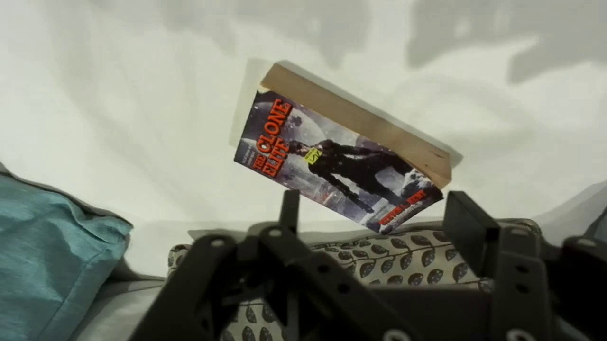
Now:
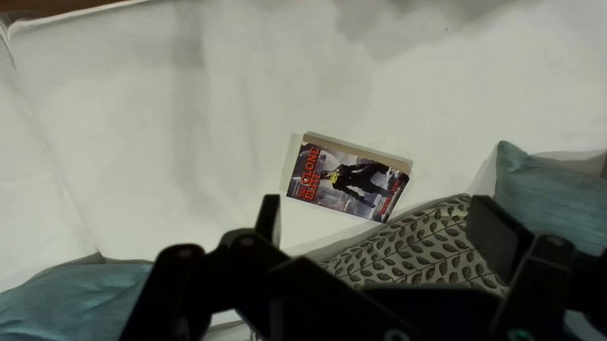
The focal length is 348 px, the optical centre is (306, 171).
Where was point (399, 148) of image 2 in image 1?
[443, 127]
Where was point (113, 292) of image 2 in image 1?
[3, 224]
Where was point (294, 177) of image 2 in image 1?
[246, 138]
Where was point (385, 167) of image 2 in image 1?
[405, 166]
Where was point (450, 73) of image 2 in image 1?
out of view
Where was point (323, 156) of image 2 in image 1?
[297, 119]
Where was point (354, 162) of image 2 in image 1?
[352, 142]
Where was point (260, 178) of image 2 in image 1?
[200, 119]
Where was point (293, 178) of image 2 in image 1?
[243, 139]
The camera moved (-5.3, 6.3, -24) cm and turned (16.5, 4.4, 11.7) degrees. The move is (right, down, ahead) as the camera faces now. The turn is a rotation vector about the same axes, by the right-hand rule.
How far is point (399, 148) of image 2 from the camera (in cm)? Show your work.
Match in image 1: (443, 127)
Lens distortion: small
With the camera's turn undone = (443, 127) rotated by (-16.5, -4.4, -11.7) degrees = (411, 204)
Shift in y = 204 - 148 = 56 px
Pixels from centre = 204 - 171 = 33 px
Depth = (focal length * move down - pixels from centre * move ahead) / shift = (348 * 6.3 - 33 * (-24)) / 56 = (2192.4 - (-792)) / 56 = 2984.4 / 56 = 53.3 cm
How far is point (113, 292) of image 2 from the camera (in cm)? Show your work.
Match in image 1: (3, 224)
Lens distortion: small
With the camera's turn undone = (3, 224) rotated by (-16.5, -4.4, -11.7) degrees = (-59, 423)
Shift in x = -59 - 113 = -172 px
Pixels from centre = -59 - 306 = -365 px
Depth = (focal length * move right - pixels from centre * move ahead) / shift = (348 * (-5.3) - (-365) * (-24)) / (-172) = (-1844.4 - 8760) / (-172) = -10604.4 / (-172) = 61.7 cm
